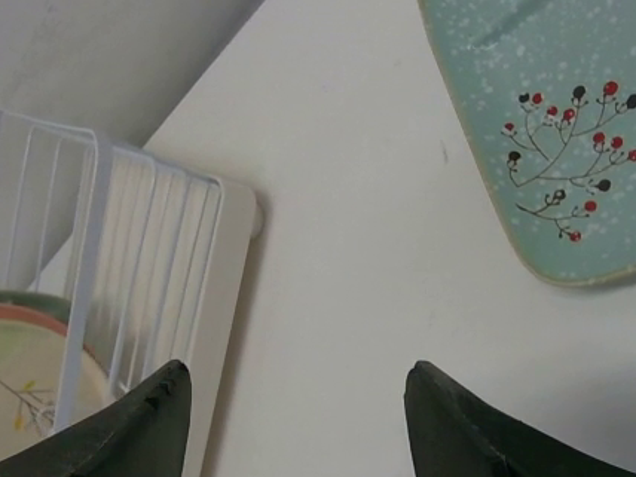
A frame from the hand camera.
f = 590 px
For someone facing the lens head-on, which arm, left or right, would have to reach across their body to touch the mint-green divided plate seen at (602,51)?
=> Right
A crop window starts centred on the image; to bring it closer to the mint-green divided plate seen at (602,51), should it slide left or right?
=> Right
To drop the rack seen at (97,241) out of the shot soonest, which way should the camera pan, right or left?
=> Right
Which side of the rack seen at (97,241) would you tap to send it toward the middle of the picture, left or right?
=> Left
